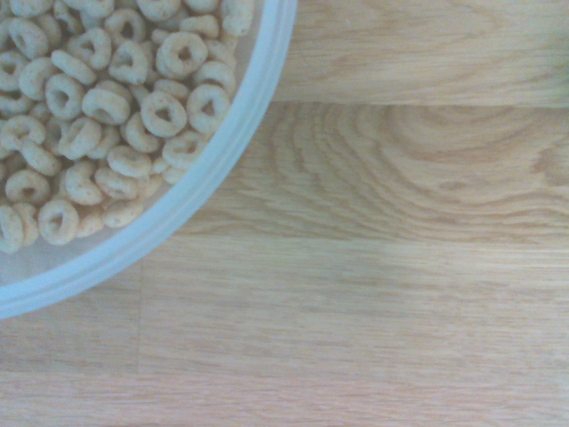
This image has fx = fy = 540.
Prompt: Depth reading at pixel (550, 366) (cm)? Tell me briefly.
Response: Close to 18.9cm.

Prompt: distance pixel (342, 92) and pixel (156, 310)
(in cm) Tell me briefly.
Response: ~10.3cm

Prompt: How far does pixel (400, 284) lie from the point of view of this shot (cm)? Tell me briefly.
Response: About 19.1cm from the camera.

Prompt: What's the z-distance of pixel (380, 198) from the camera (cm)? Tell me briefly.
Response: Estimated at 19.3cm.

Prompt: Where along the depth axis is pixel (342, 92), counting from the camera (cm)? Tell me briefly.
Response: 19.6cm or so.

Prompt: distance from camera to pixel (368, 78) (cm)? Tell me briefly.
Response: Somewhere near 19.7cm.

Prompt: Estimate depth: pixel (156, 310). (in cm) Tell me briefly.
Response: About 19.2cm from the camera.

